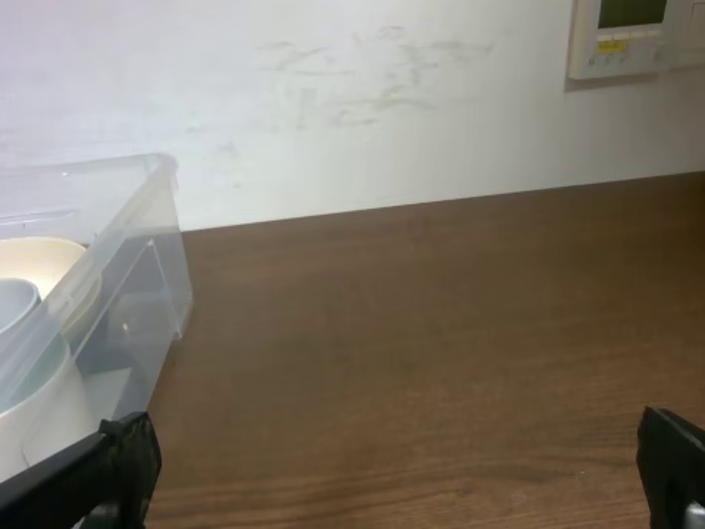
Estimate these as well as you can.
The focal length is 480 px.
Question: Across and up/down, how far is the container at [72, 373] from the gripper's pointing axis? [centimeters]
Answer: Left by 15.0cm, down by 7.0cm

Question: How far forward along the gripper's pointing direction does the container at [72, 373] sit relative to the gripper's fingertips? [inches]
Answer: 4.3in

